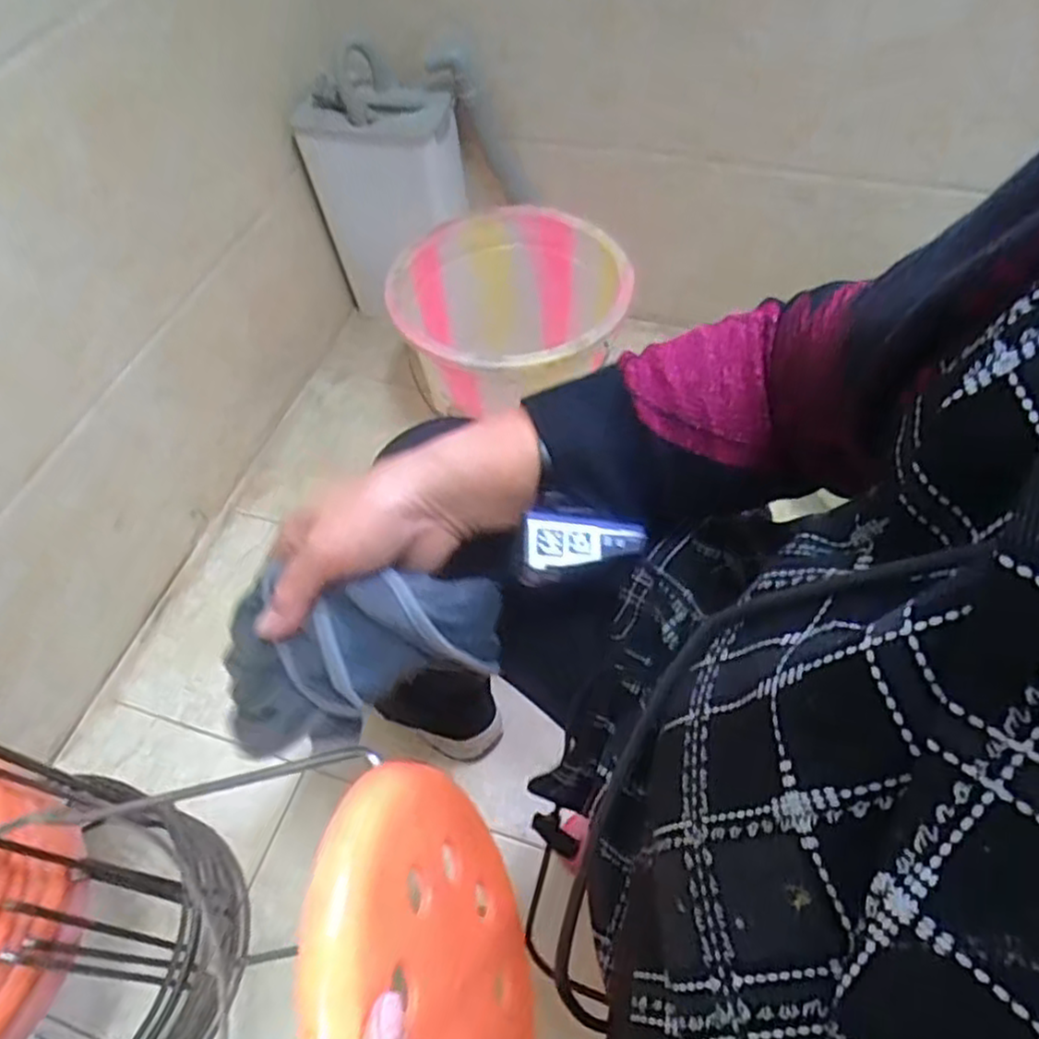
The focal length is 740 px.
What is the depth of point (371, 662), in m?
0.386
